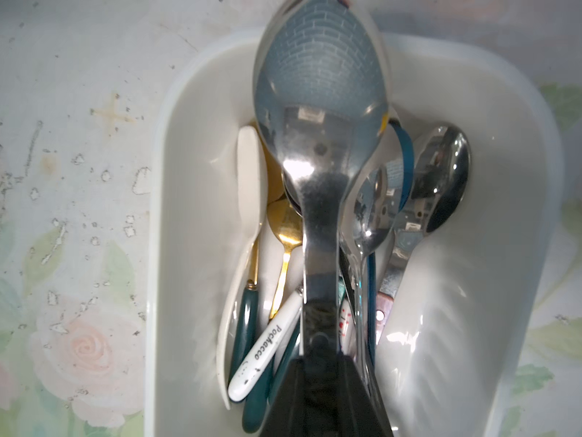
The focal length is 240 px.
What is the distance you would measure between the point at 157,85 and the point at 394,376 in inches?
10.02

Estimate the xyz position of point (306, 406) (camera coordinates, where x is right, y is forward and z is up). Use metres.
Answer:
(0.005, 0.076, -0.055)

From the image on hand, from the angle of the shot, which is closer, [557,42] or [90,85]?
[557,42]

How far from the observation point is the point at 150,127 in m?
0.18

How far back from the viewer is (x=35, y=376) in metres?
0.23

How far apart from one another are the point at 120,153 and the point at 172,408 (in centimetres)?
16.2

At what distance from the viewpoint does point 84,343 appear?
217mm

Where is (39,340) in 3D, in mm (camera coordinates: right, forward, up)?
(-212, 225, -96)

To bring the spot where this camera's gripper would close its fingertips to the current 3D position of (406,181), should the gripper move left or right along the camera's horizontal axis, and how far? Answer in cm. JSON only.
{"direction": "right", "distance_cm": 5.0}

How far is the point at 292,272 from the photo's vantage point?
174 mm

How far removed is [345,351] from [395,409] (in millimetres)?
69

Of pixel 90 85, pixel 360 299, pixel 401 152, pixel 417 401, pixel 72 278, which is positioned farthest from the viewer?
pixel 72 278

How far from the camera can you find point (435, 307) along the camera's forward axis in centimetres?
15.9

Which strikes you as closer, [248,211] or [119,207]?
[248,211]

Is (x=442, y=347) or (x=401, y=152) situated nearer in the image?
(x=401, y=152)

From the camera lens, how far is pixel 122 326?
0.683 ft

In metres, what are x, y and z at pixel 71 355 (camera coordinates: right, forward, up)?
(-0.183, 0.221, -0.107)

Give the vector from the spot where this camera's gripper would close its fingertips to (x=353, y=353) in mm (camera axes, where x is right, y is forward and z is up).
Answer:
(31, 57, -28)

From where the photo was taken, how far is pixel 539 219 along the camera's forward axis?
89mm

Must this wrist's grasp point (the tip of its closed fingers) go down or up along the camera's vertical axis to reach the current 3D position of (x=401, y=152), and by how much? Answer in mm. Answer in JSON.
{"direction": "up", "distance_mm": 82}

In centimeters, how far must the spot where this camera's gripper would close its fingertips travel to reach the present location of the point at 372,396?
8.9

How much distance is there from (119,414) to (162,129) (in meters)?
0.24

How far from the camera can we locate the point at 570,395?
0.15m

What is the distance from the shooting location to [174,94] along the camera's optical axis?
106 millimetres

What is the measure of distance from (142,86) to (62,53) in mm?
64

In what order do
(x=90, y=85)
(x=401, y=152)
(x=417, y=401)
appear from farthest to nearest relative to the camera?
(x=90, y=85) > (x=417, y=401) > (x=401, y=152)

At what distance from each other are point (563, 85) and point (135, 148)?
0.28 metres
